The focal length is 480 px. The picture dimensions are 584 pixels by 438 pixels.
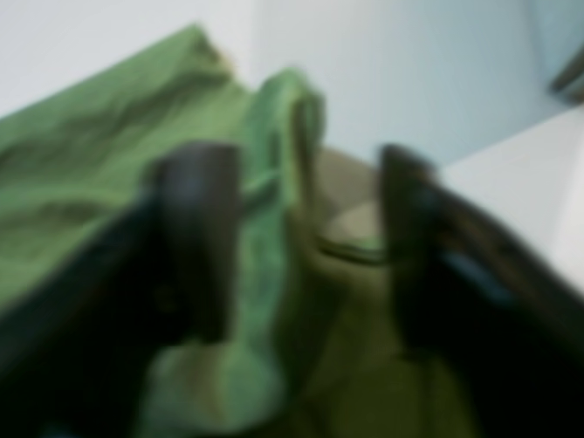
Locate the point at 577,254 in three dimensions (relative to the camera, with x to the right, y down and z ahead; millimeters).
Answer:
(126, 16, 206)

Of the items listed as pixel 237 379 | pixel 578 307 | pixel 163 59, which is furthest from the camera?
pixel 163 59

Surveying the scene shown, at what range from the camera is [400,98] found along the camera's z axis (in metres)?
0.231

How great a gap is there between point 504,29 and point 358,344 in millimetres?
195

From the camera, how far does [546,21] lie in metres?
0.244

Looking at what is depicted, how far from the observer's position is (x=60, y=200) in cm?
17.9

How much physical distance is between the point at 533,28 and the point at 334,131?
135 mm

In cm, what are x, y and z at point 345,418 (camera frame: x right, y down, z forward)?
(1.7, 6.5, 15.6)

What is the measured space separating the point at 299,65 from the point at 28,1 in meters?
0.136

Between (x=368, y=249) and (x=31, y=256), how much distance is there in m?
0.123

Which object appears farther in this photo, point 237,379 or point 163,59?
point 163,59

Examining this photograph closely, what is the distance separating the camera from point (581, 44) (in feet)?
0.698

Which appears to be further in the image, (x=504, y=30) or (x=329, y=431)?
(x=504, y=30)

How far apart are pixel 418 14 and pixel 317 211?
132mm

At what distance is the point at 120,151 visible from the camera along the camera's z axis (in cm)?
19.1

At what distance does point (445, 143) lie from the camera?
22.2 cm

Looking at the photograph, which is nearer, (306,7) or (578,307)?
(578,307)

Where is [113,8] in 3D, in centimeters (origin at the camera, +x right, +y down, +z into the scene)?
(-8.8, -10.4, 23.8)

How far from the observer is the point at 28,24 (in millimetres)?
229

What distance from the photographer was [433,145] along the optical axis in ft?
0.726

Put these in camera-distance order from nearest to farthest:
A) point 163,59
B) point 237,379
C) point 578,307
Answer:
point 578,307
point 237,379
point 163,59

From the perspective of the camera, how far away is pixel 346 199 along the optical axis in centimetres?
20.7

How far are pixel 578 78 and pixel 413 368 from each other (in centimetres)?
16.7
